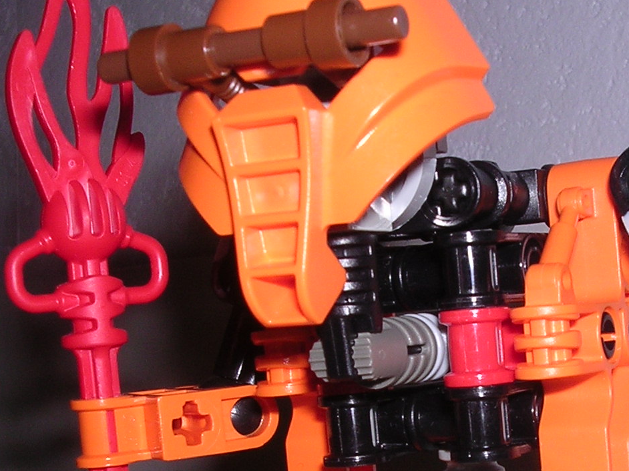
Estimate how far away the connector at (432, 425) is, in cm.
16.7
